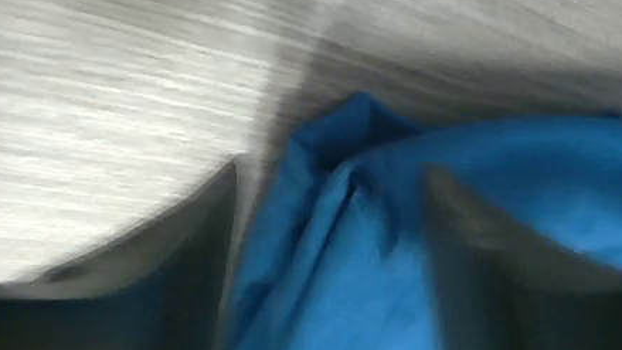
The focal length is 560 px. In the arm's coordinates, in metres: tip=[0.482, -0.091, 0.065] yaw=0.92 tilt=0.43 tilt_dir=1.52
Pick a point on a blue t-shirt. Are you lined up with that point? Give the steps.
Blue t-shirt: pixel (574, 179)
Where the gripper would land: (284, 68)
Offset right in the image ≈ 0.094 m
Offset up in the image ≈ -0.041 m
Image right, in the arm's axes = (cos(yaw), sin(yaw)) = (cos(0.92), sin(0.92)) = (0.606, 0.796)
Image up, in the arm's axes = (-sin(yaw), cos(yaw)) = (-0.796, 0.606)
Move = offset right × image right + offset up × image up = 0.094 × (0.606, 0.796) + (-0.041) × (-0.796, 0.606) = (0.090, 0.050) m
Goal = tip + move = (0.482, -0.091) + (0.090, 0.050) = (0.572, -0.041) m
Length of the move = √(0.090² + 0.050²) = 0.103 m
Lined up (within 0.02 m)? 0.103 ≥ 0.02, so no
